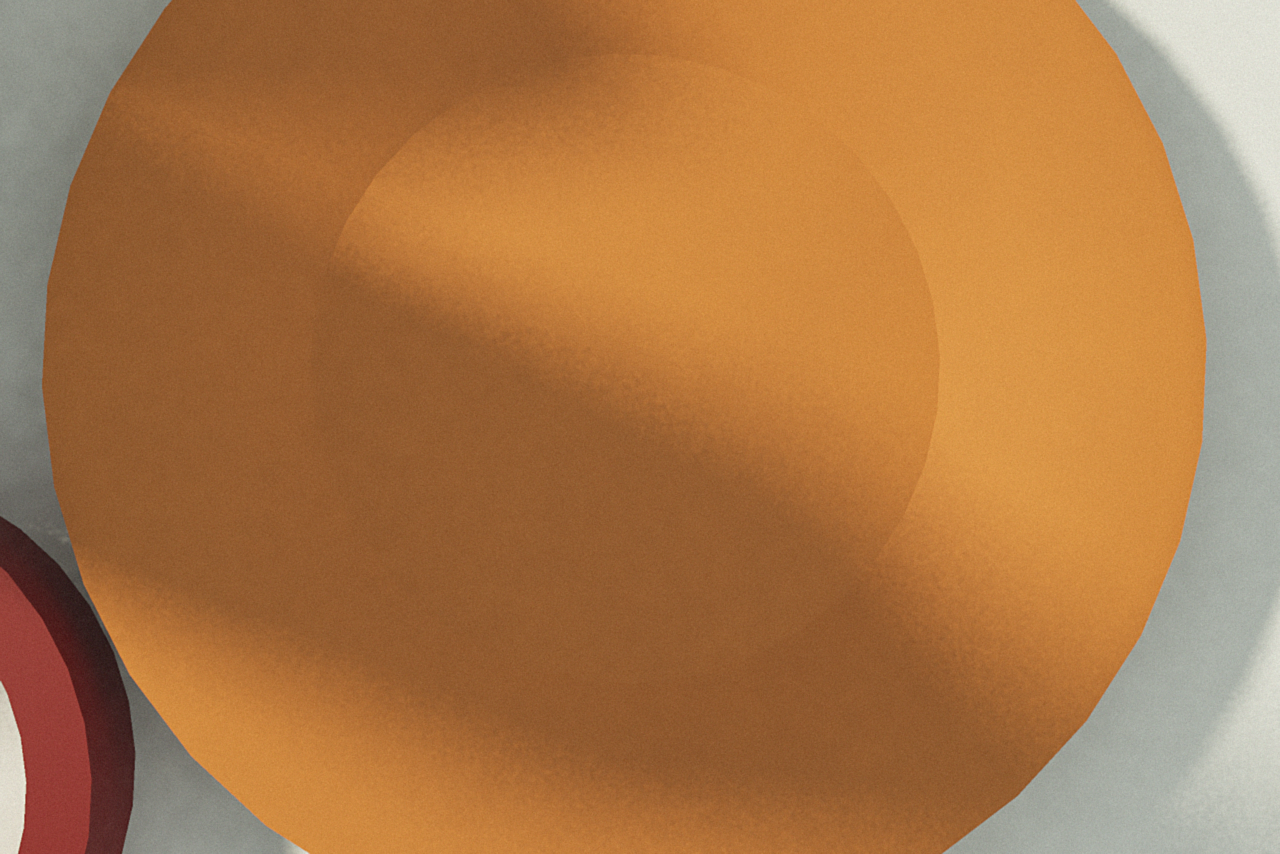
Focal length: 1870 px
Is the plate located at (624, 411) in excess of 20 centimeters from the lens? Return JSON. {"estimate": true}
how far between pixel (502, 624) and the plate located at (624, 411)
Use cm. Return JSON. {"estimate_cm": 3.9}
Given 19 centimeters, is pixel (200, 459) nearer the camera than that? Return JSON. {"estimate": false}
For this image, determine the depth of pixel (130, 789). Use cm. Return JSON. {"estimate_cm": 29.7}
